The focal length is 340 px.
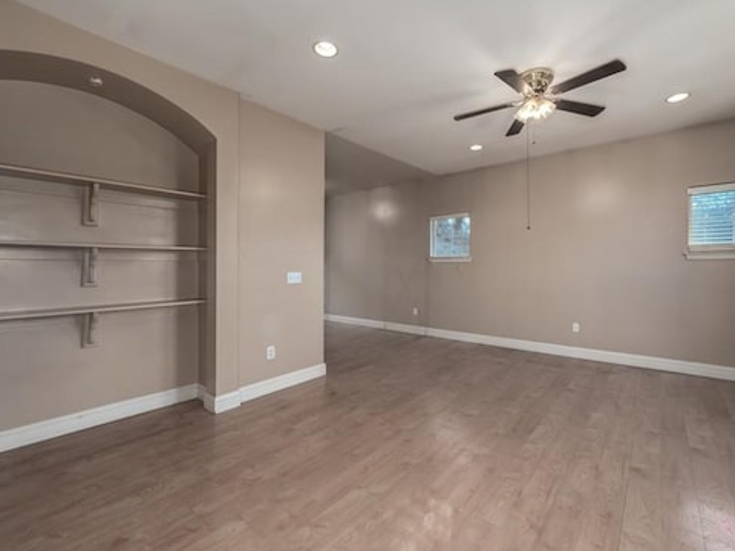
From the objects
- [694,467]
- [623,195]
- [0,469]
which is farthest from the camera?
[623,195]

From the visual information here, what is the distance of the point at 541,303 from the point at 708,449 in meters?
2.70

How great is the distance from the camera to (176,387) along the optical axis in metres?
3.31

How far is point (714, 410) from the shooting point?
8.70 ft

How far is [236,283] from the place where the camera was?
3.22m

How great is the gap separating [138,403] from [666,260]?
5.63 m

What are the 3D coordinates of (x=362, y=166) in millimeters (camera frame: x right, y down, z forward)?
(-34, -1737, 5415)

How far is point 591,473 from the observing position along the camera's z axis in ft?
6.40

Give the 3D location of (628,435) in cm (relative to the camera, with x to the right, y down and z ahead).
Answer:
(196, 119, 235)

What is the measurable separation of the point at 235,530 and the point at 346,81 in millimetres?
3093

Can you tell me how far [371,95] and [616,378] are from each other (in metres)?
3.92

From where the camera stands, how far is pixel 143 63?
8.71 ft

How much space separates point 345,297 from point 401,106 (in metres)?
4.74

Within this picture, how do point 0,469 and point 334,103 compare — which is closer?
point 0,469

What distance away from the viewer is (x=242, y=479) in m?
2.11

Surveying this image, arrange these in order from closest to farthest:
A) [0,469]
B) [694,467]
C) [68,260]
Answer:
[694,467] → [0,469] → [68,260]

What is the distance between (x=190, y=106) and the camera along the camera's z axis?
2879 millimetres

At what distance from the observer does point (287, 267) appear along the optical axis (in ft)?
11.9

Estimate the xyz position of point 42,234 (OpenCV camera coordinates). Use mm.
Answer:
(-2301, -293, 2692)

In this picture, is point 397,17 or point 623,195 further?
point 623,195

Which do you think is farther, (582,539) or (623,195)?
(623,195)

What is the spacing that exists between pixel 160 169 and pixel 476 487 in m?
3.50

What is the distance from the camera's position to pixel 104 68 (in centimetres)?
250
